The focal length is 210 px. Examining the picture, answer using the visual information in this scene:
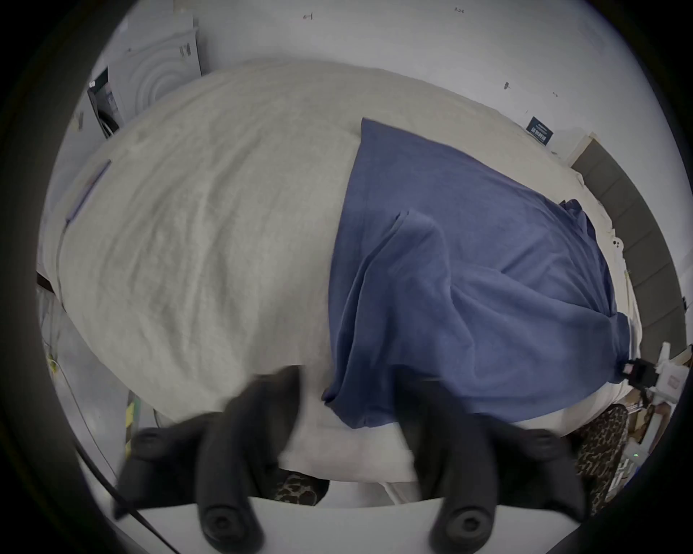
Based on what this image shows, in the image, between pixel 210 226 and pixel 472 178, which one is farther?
pixel 472 178

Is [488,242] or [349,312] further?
[488,242]

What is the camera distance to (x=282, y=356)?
0.120m

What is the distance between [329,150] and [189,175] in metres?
0.167

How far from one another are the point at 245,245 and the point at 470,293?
202mm

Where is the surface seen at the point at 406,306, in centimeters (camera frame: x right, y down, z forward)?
(4.6, 2.3, 15.5)

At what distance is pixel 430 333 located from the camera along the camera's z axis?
148mm

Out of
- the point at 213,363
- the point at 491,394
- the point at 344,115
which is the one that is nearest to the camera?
the point at 213,363

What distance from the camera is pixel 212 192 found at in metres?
0.163

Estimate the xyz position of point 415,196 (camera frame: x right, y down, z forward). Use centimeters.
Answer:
(7.1, -8.4, 19.4)

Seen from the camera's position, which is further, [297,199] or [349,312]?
[297,199]

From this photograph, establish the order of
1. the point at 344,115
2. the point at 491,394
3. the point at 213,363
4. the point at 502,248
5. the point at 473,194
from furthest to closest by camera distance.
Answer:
the point at 344,115 > the point at 473,194 > the point at 502,248 > the point at 491,394 > the point at 213,363

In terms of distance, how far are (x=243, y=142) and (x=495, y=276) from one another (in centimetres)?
33.0

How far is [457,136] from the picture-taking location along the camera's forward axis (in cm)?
27.4

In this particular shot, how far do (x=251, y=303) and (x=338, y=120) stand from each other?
271 millimetres

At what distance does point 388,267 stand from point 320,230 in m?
0.062

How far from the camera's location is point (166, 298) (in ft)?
0.398

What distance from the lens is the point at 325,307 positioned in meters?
0.136

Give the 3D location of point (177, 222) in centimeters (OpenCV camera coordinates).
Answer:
(-16.2, -5.3, 14.6)

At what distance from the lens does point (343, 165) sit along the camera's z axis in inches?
7.65

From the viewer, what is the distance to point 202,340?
0.115 metres

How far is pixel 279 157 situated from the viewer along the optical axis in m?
0.190

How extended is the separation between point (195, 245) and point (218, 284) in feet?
0.155
